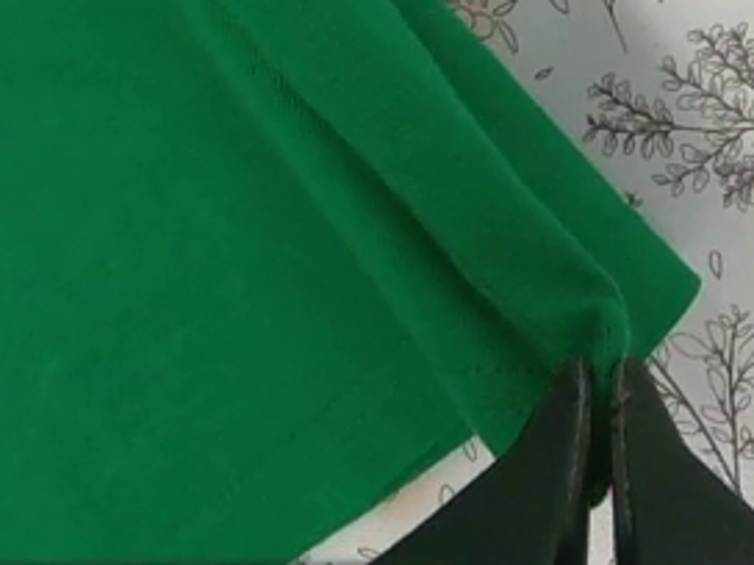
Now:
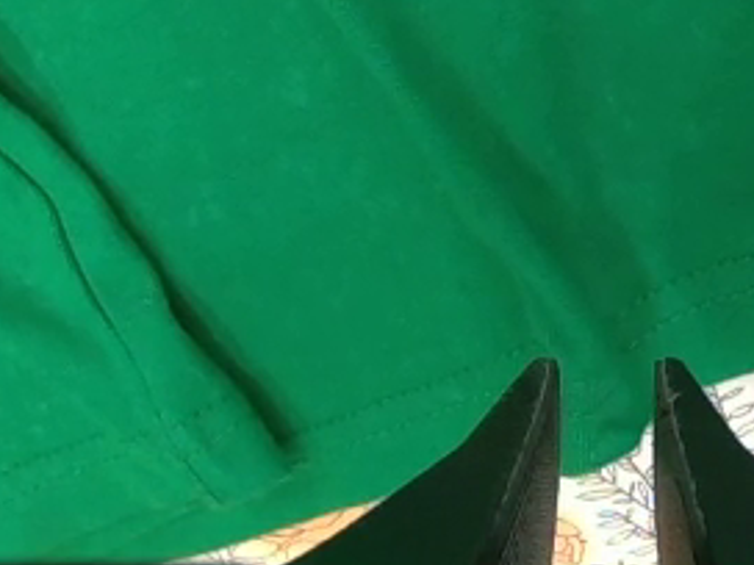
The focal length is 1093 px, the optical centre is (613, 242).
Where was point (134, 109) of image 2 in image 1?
out of view
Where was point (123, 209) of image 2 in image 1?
out of view
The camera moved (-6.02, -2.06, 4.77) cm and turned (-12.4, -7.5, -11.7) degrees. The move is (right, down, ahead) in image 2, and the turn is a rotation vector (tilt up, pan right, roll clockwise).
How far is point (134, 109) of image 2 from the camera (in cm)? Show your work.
In image 1: out of view, so can't triangulate
Depth ≈ 19.0 cm
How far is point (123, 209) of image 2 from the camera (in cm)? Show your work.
In image 1: out of view, so can't triangulate
Depth ≈ 19.8 cm
